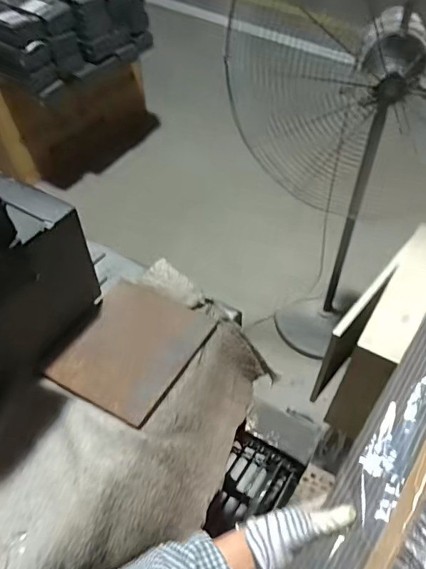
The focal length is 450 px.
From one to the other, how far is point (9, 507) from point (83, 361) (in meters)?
0.21

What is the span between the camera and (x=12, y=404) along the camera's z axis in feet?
1.97

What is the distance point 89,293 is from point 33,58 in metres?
1.60

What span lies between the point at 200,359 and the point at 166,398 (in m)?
0.08

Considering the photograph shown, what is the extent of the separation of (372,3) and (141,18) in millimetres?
1579

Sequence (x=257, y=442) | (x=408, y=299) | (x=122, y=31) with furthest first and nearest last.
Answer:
(x=122, y=31)
(x=408, y=299)
(x=257, y=442)

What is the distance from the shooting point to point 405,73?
105.1cm

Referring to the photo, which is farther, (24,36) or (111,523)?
(24,36)

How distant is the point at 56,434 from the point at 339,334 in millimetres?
686

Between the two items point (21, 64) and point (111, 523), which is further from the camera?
point (21, 64)

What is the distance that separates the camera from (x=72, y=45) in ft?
6.71

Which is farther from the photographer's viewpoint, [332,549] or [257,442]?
[257,442]

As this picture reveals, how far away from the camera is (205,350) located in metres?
0.66

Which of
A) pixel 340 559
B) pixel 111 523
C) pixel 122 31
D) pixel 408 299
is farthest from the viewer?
pixel 122 31

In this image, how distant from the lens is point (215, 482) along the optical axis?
0.56 metres

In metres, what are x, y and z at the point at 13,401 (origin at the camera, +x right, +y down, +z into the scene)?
(-0.268, 0.164, 0.605)

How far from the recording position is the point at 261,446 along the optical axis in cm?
86.5

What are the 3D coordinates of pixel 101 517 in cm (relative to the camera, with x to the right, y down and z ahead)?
(-13.8, 28.7, 51.4)

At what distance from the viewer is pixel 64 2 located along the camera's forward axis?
209.4 centimetres

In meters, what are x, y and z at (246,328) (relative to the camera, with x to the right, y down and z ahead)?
(0.154, 0.209, 1.973)

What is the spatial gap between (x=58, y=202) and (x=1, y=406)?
277 mm

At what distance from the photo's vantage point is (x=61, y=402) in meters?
0.61

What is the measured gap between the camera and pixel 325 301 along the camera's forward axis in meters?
1.85
